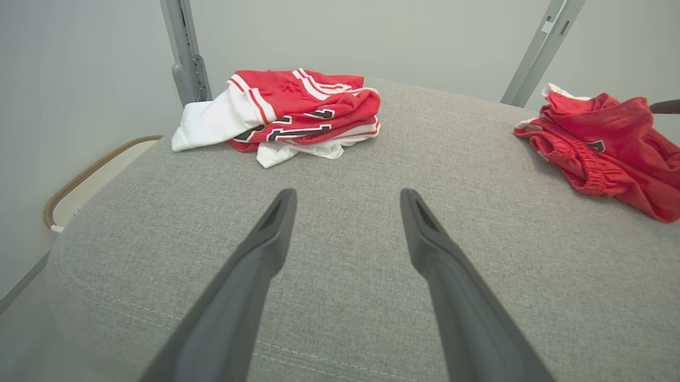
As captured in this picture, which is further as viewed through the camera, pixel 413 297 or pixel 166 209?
pixel 166 209

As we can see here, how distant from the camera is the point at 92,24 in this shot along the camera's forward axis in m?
0.46

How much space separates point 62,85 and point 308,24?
576 mm

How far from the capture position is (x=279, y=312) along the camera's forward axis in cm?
18.2

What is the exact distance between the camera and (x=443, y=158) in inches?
11.66

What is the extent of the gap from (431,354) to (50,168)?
637 millimetres

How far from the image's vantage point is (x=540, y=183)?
281mm

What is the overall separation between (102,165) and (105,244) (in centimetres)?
45.6

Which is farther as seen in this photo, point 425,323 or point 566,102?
point 566,102

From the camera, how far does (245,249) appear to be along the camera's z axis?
0.07 meters

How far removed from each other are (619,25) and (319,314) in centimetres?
94.2

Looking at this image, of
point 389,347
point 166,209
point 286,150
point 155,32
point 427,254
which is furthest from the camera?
point 155,32

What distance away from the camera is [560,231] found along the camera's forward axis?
0.24m

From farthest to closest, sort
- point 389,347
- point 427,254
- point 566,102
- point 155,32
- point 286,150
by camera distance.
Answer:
point 155,32 > point 566,102 > point 286,150 > point 389,347 > point 427,254

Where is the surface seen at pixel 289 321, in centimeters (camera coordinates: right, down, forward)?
(-3.5, 9.8, 18.0)

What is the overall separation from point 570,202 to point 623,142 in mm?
86

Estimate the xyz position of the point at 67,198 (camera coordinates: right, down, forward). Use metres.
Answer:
(-0.499, 0.030, 0.453)

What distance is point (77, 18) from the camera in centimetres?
43.5

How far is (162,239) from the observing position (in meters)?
0.20

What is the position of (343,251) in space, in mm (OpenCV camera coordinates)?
(4, 55, 208)

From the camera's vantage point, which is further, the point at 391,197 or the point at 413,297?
the point at 391,197

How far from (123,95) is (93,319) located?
56.6 cm

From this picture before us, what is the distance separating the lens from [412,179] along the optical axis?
0.27 m
